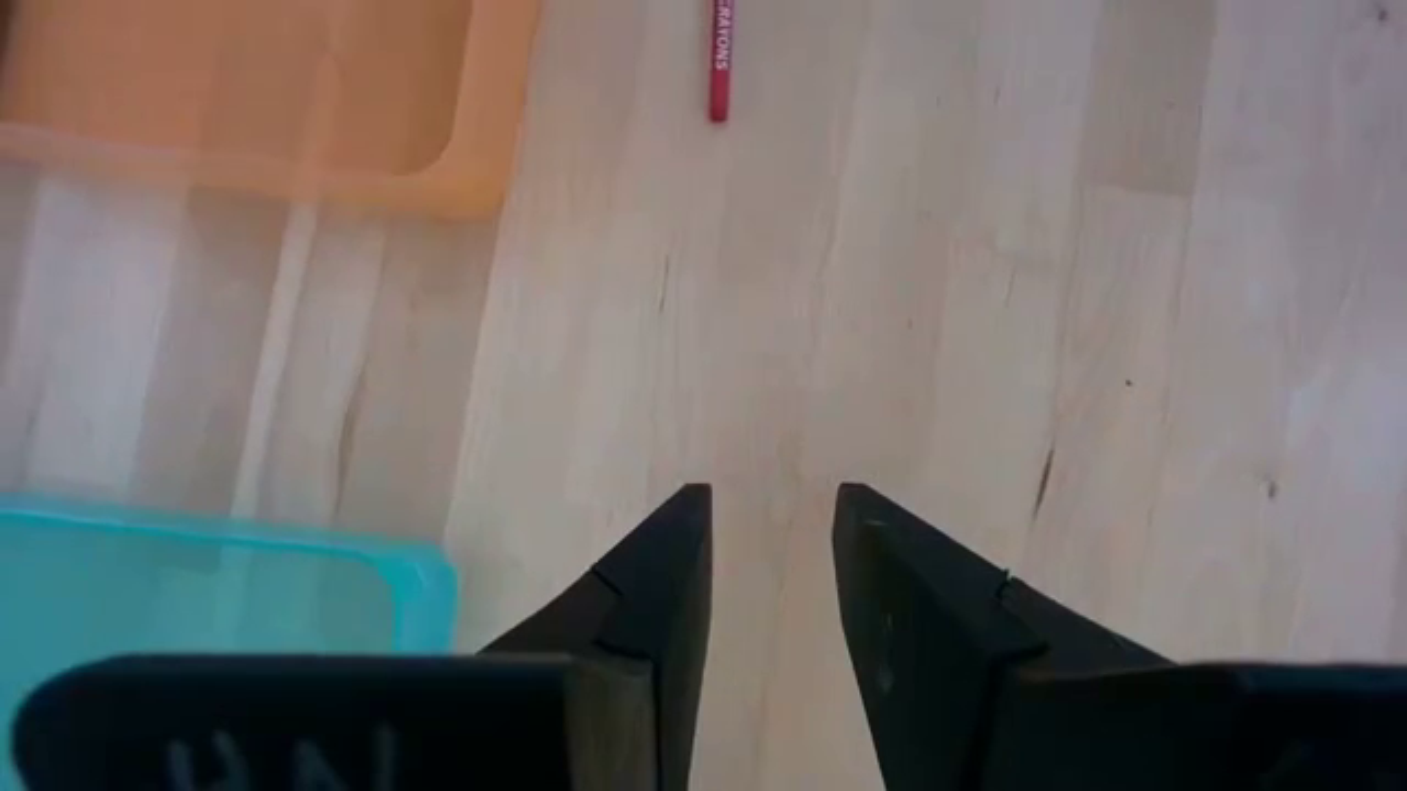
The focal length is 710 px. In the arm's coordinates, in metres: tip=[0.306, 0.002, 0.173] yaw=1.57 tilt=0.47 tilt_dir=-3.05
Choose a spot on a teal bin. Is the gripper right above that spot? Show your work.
Teal bin: pixel (124, 581)
Where the gripper would land: (756, 505)
Gap right in the image ≈ -0.270 m
Gap up in the image ≈ -0.033 m
Image right, in the arm's axes = (cos(yaw), sin(yaw)) = (cos(1.57), sin(1.57)) = (0.001, 1.000)
Image up, in the arm's axes = (-sin(yaw), cos(yaw)) = (-1.000, 0.001)
Move = gap right × image right + gap up × image up = -0.270 × (0.001, 1.000) + (-0.033) × (-1.000, 0.001) = (0.033, -0.270) m
Goal = tip + move = (0.306, 0.002) + (0.033, -0.270) = (0.339, -0.268) m
Length of the move = √(0.033² + (-0.270)²) = 0.272 m
Lined up (within 0.02 m)? 0.272 ≥ 0.02, so no
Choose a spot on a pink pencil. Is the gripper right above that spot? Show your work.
Pink pencil: pixel (719, 73)
Where the gripper would land: (756, 505)
Gap right in the image ≈ -0.014 m
Gap up in the image ≈ 0.181 m
Image right, in the arm's axes = (cos(yaw), sin(yaw)) = (cos(1.57), sin(1.57)) = (0.001, 1.000)
Image up, in the arm's axes = (-sin(yaw), cos(yaw)) = (-1.000, 0.001)
Move = gap right × image right + gap up × image up = -0.014 × (0.001, 1.000) + 0.181 × (-1.000, 0.001) = (-0.181, -0.014) m
Goal = tip + move = (0.306, 0.002) + (-0.181, -0.014) = (0.125, -0.012) m
Length of the move = √((-0.181)² + (-0.014)²) = 0.182 m
Lined up (within 0.02 m)? 0.182 ≥ 0.02, so no
